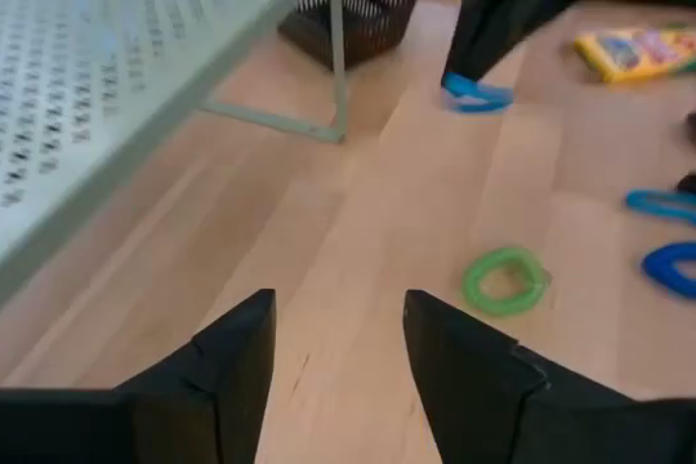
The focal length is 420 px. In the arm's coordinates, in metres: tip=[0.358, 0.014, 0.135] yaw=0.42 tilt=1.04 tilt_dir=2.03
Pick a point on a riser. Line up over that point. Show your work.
Riser: pixel (40, 116)
Where the gripper would land: (339, 443)
Error right in the picture ≈ -0.113 m
Error up in the picture ≈ 0.085 m
Picture right, in the arm's axes = (cos(yaw), sin(yaw)) = (cos(0.42), sin(0.42)) = (0.913, 0.408)
Picture up, in the arm's axes = (-sin(yaw), cos(yaw)) = (-0.408, 0.913)
Move = error right × picture right + error up × picture up = -0.113 × (0.913, 0.408) + 0.085 × (-0.408, 0.913) = (-0.138, 0.032) m
Goal = tip + move = (0.358, 0.014) + (-0.138, 0.032) = (0.220, 0.046) m
Length of the move = √((-0.138)² + 0.032²) = 0.142 m
Lined up already (within 0.02 m)? 0.142 ≥ 0.02, so no
